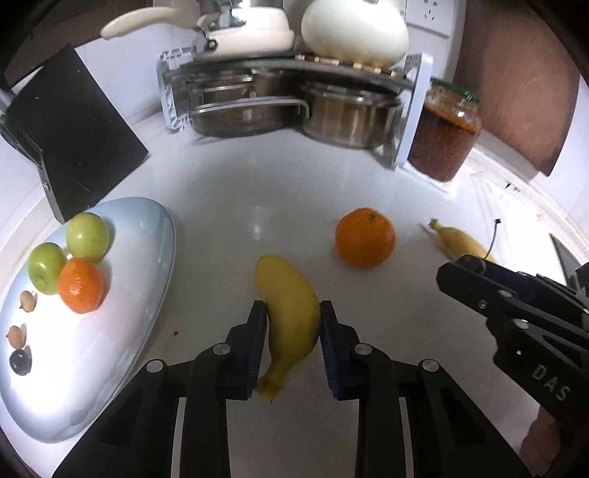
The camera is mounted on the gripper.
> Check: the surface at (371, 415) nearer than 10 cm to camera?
Yes.
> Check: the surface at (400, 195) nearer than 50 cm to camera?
Yes.
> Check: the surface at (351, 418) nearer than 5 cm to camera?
No.
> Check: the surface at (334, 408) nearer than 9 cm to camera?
No.
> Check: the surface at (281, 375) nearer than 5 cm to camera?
No.
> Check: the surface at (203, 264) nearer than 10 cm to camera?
No.
